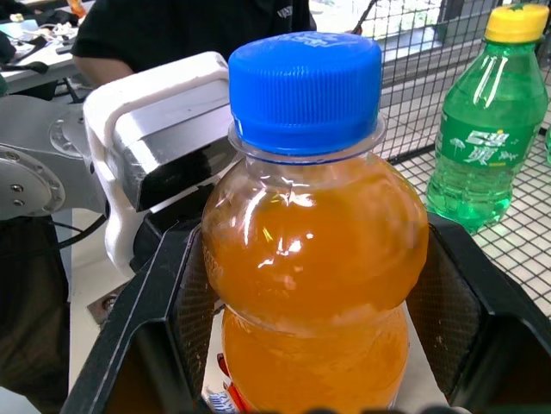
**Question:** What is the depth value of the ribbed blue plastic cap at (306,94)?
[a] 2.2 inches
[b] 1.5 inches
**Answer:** a

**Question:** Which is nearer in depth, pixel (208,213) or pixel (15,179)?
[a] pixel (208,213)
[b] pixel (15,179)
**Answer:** a

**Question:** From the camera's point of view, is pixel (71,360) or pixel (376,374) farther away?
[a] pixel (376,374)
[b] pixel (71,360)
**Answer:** b

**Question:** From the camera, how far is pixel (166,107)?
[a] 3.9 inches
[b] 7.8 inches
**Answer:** a

